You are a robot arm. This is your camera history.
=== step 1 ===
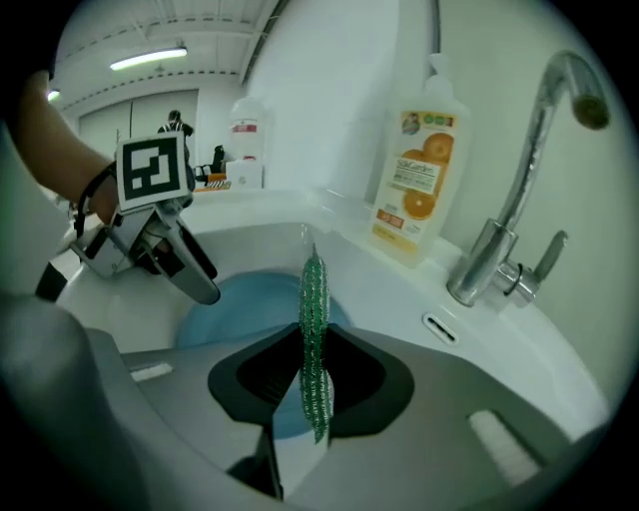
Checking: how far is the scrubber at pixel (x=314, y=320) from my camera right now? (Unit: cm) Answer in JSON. {"result_cm": 9.7}
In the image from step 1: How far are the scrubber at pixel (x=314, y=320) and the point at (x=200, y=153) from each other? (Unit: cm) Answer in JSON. {"result_cm": 150.9}
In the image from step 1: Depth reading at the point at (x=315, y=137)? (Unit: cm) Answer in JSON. {"result_cm": 44.1}
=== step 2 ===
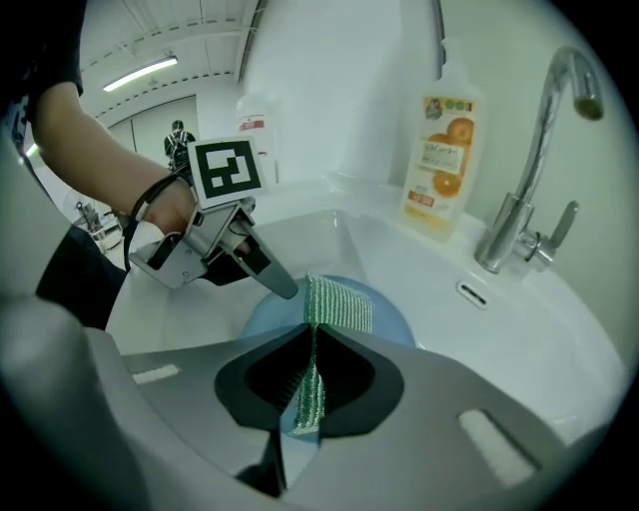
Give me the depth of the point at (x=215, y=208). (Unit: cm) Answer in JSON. {"result_cm": 11.1}
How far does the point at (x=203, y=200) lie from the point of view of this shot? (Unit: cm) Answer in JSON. {"result_cm": 10.2}
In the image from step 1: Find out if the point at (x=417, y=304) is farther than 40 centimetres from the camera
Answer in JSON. {"result": false}
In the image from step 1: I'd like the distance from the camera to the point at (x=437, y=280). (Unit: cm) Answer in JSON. {"result_cm": 17.8}
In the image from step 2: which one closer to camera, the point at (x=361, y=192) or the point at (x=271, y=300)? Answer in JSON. {"result": "point at (x=271, y=300)"}
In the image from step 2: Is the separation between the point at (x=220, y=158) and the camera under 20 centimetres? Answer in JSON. {"result": true}
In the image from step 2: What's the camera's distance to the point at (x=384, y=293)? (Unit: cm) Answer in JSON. {"result_cm": 26.3}
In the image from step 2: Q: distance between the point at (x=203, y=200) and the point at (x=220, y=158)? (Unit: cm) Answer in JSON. {"result_cm": 4.1}
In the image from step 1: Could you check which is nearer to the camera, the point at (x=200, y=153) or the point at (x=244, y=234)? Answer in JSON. {"result": "point at (x=244, y=234)"}
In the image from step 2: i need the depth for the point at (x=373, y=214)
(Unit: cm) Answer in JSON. {"result_cm": 27.9}
